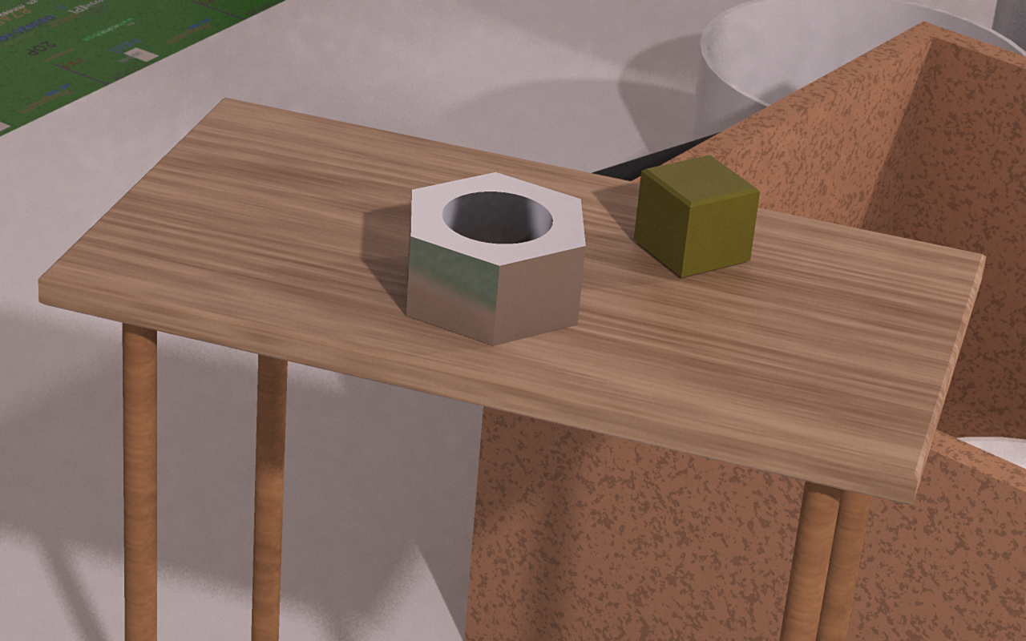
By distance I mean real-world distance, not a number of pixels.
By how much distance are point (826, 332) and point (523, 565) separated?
0.360m

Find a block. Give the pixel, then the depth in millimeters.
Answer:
(696, 215), 558 millimeters

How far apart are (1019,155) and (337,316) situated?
56.2 cm

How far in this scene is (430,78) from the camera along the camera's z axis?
4.496 feet

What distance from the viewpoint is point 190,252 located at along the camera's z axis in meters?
0.560

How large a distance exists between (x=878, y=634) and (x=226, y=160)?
30.9 centimetres

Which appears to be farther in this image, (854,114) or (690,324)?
(854,114)

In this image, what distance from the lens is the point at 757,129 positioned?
94.8 centimetres

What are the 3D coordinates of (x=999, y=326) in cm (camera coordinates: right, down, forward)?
(21.5, 0.3, 107.4)

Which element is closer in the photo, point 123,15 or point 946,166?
point 946,166

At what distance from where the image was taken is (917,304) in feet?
1.851

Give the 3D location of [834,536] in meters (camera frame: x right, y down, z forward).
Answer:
(0.083, 0.056, 0.625)

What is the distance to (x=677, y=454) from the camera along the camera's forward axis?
0.824m

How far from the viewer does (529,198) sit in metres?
0.551

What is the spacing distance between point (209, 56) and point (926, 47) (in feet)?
1.589

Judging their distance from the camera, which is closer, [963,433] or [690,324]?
[690,324]

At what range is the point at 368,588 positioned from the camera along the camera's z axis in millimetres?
955

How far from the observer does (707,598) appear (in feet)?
2.757
